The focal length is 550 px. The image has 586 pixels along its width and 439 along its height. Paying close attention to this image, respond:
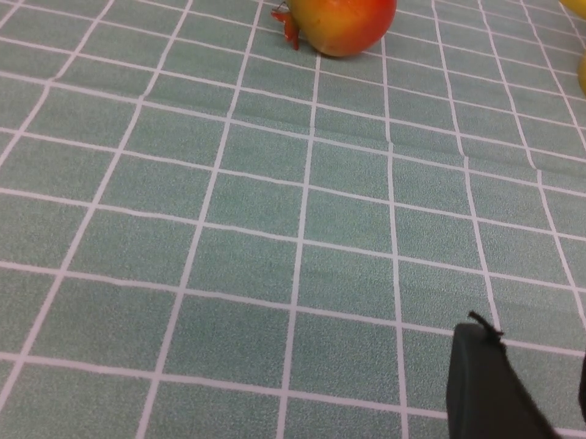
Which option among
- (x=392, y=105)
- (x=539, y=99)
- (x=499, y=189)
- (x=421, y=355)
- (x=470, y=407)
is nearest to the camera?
(x=470, y=407)

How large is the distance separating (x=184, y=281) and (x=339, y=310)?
0.070 meters

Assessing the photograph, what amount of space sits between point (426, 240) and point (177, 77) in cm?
18.2

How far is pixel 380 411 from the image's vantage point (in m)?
0.220

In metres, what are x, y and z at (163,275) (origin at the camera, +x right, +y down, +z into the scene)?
(-0.057, 0.025, 0.245)

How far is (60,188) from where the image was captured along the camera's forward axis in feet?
0.879

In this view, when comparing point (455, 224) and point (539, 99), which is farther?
point (539, 99)

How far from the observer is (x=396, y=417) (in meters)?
0.219

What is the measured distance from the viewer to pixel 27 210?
0.256 m

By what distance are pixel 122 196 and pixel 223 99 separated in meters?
0.099

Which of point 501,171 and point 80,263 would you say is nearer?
point 80,263

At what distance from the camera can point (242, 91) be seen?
348mm

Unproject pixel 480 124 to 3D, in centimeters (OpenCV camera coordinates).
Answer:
(12.9, -6.5, 37.3)

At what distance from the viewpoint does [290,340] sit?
23.4 cm

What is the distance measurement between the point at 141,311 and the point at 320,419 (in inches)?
3.34

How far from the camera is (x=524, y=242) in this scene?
30.1 cm

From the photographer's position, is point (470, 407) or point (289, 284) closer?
point (470, 407)

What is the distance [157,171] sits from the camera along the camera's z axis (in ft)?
0.943

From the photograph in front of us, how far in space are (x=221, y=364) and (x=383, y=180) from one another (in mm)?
147

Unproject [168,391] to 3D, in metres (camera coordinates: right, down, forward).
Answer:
(-0.047, 0.065, 0.211)

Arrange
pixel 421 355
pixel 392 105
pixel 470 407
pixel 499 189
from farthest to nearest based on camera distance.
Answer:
pixel 392 105 > pixel 499 189 > pixel 421 355 > pixel 470 407

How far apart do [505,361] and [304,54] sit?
1.075 feet

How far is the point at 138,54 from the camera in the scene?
0.353 m
